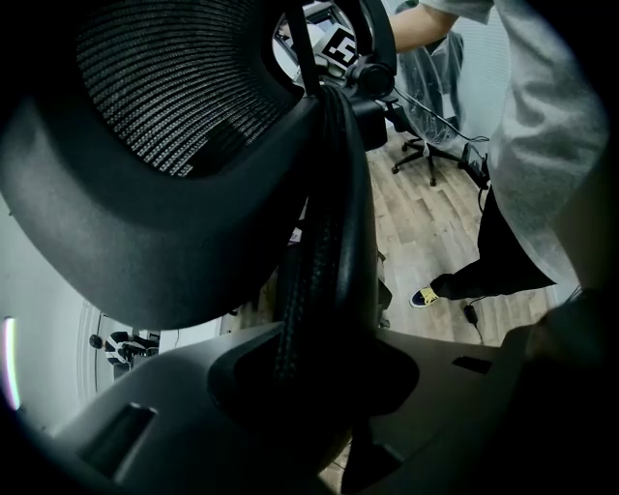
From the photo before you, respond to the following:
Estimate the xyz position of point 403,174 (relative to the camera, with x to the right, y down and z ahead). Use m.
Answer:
(0.880, -0.693, 1.139)

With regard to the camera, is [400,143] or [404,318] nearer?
[404,318]

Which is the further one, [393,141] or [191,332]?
[393,141]

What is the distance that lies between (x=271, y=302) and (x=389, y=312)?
1.08 meters

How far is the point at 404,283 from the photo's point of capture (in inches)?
32.75

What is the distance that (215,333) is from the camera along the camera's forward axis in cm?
45.3

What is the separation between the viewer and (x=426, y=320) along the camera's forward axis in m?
0.68

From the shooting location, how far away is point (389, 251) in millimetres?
963

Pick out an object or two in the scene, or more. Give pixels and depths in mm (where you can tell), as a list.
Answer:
- yellow-and-dark shoe (423, 297): 711 mm
- grey garment (550, 145)
- black mesh-backed office chair (165, 134)

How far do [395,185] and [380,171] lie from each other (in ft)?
0.86

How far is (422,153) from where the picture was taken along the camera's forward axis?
3.093 ft

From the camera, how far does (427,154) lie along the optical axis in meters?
0.77

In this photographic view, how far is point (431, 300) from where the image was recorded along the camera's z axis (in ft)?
2.21

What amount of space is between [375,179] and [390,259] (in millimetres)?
833

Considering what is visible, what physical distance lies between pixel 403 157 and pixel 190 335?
2.21 m

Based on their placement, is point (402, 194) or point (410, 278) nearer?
point (410, 278)

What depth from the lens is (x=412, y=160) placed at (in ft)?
3.45

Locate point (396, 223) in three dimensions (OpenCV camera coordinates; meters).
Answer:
(0.659, -0.189, 1.009)
